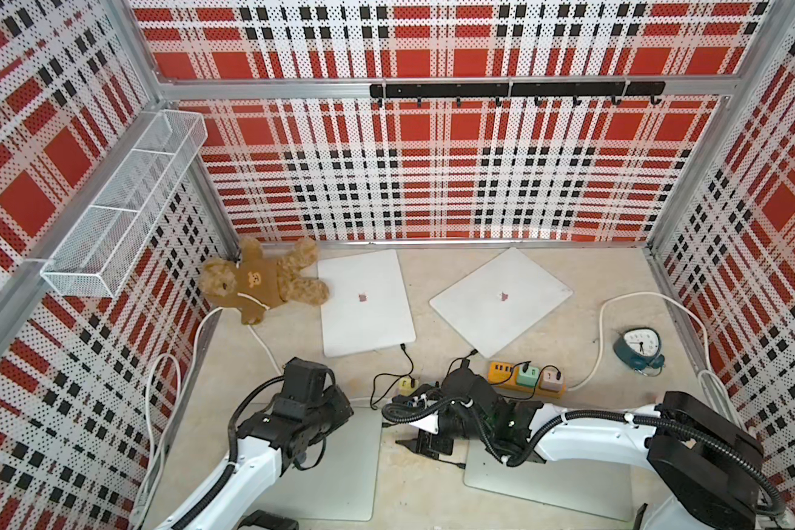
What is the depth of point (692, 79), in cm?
90.4
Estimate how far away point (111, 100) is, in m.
0.800
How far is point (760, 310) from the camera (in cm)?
89.4
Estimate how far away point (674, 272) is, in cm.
119.5
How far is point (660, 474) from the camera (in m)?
0.454
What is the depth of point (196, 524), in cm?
45.9
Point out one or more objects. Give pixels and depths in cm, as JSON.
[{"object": "brown teddy bear", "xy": [253, 282], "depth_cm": 104.7}, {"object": "white wire mesh basket", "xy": [96, 257], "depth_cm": 69.5}, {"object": "black hook rail", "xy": [459, 91], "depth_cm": 89.7}]
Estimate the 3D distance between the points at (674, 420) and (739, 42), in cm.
79.6
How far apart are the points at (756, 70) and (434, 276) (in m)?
0.796
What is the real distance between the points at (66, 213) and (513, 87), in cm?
81.2
